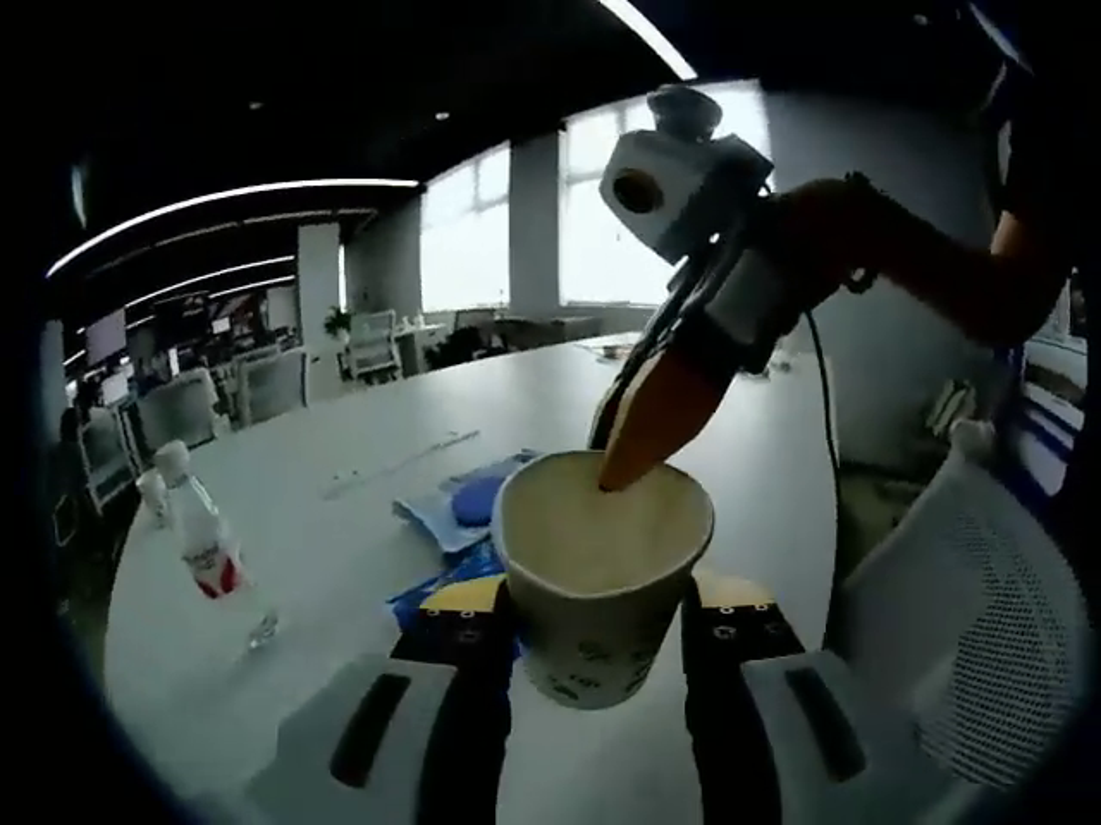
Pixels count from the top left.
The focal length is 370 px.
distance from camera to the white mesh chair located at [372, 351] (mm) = 2816
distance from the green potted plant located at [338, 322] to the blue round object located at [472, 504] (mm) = 3500
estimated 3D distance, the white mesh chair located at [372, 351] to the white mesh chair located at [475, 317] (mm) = 1012
